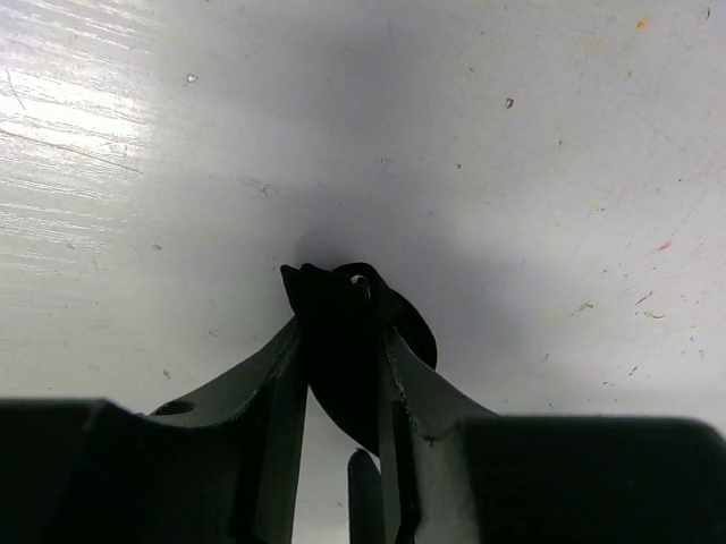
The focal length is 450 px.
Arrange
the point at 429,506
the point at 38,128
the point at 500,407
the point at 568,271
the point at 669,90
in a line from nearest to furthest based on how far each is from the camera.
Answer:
the point at 429,506 → the point at 38,128 → the point at 669,90 → the point at 568,271 → the point at 500,407

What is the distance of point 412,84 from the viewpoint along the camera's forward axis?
121 mm

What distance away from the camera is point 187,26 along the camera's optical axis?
0.10 metres

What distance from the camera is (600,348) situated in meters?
0.21

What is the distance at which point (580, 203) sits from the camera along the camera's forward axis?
158 mm

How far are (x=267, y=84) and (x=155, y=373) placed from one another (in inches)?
4.11

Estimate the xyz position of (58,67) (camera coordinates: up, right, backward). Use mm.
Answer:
(47, -69, -100)

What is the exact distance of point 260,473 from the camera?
73 millimetres

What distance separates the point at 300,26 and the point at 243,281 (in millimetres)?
75

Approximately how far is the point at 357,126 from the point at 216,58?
0.130 ft

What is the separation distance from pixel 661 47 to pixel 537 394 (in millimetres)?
154

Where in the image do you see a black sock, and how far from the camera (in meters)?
(337,292), 0.145 meters

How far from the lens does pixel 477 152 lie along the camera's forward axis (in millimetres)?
137

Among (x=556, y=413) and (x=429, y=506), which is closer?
(x=429, y=506)

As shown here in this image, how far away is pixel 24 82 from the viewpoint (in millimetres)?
100

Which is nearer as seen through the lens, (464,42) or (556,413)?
(464,42)

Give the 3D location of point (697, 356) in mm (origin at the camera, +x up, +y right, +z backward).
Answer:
(-44, 180, -236)

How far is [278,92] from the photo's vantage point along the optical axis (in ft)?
0.37
